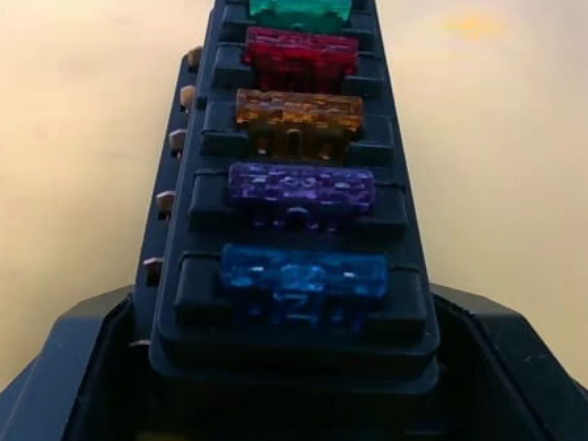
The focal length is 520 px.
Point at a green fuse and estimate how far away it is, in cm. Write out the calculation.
Position in the image: (318, 9)
Edges: (251, 7), (349, 12)
Size in pixels = √((349 − 251)² + (12 − 7)²) = 98 px
Real size ≈ 2.2 cm
Depth = focal length × real size ÷ size in pixels = 520 × 2.2 ÷ 98 = 11.7 cm
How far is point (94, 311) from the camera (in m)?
0.077
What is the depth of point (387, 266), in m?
0.074
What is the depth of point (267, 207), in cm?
7.6
